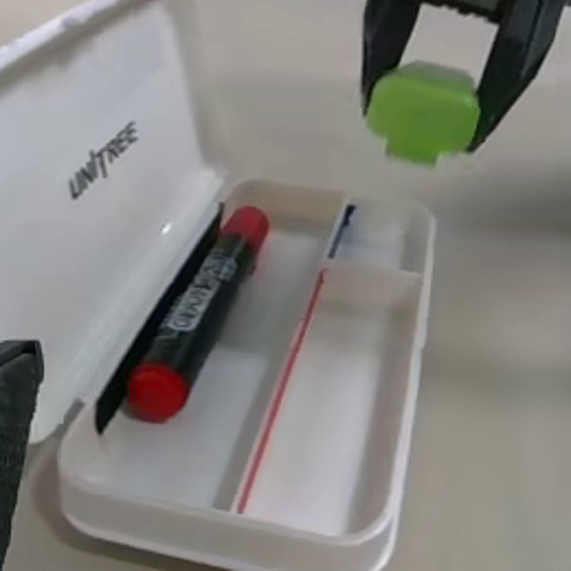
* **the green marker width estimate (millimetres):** 30
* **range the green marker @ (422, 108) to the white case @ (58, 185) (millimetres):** 103
